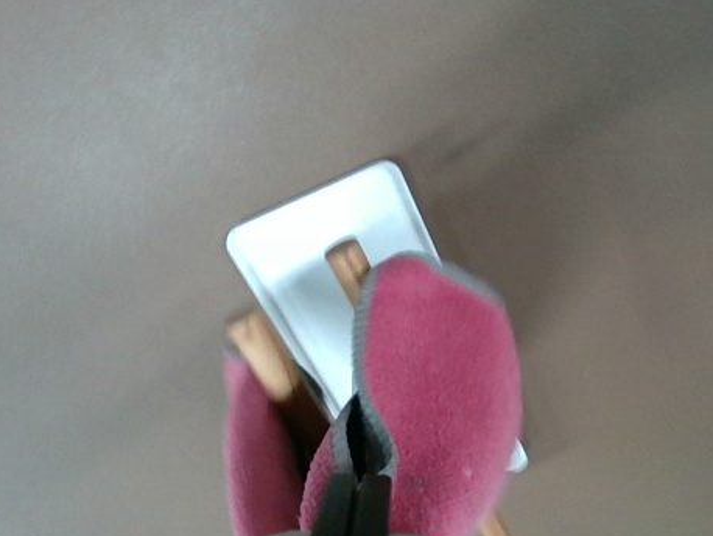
From the viewpoint of this photo, the chopsticks at pixel (301, 390) are 238 mm away.
Measured from the camera, the cloth at pixel (430, 390) is 176 mm away.
Checking the point at (483, 471) against the point at (290, 390), the farther from the camera turns out to be the point at (290, 390).
The camera depth at the point at (611, 334) is 375 mm.
The distance of the cloth at pixel (430, 390) from the chopsticks at pixel (301, 390) is about 76 mm.
In camera coordinates, the point at (523, 432) has a depth of 410 mm.
Seen from the camera, of the point at (69, 133) and the point at (606, 533) the further one is the point at (606, 533).
The estimated depth of the point at (617, 75) from the camera is 308 mm.
